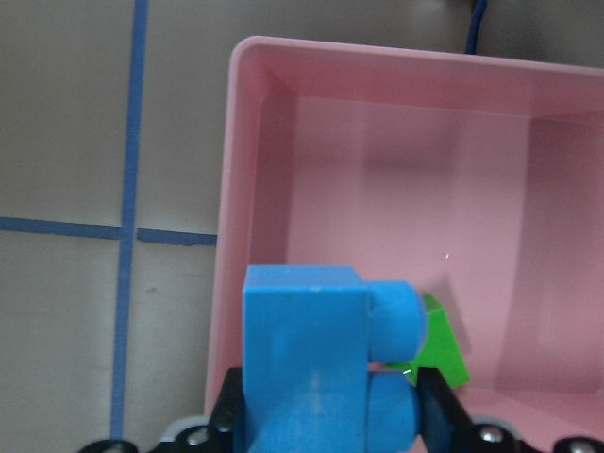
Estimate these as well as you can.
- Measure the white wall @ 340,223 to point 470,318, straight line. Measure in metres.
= Can't see any white wall
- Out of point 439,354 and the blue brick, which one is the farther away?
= point 439,354
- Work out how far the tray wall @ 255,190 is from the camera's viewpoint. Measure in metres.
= 0.335
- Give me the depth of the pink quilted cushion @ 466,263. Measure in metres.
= Not in frame
